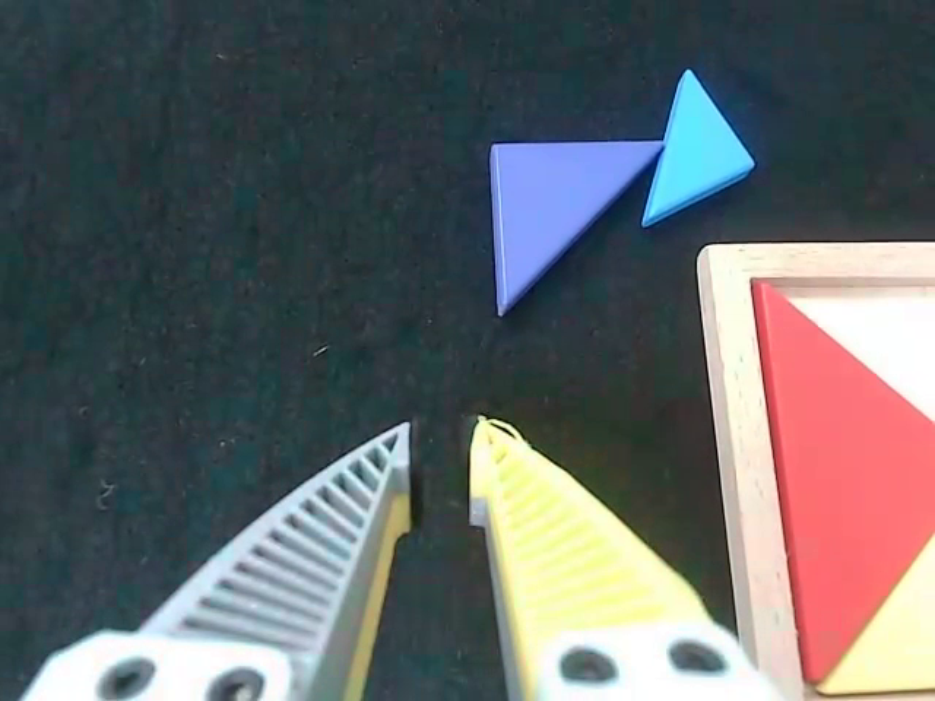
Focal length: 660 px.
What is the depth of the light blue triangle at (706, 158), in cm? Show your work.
Actual span ≈ 2.4 cm
Edge pixels: (663, 147), (751, 170)
Apparent span = √((751 - 663)² + (170 - 147)²) = 91 px
Depth = focal length × actual span / apparent span = 660 × 2.4 / 91 = 17.4 cm
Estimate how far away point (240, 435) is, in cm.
16.9
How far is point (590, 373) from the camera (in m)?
0.17
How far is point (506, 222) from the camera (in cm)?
17.5
